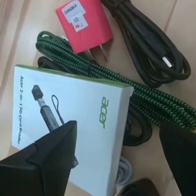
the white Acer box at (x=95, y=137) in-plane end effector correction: Left by 1.5 centimetres; down by 1.6 centimetres.
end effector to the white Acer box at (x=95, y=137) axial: 1.4 centimetres.
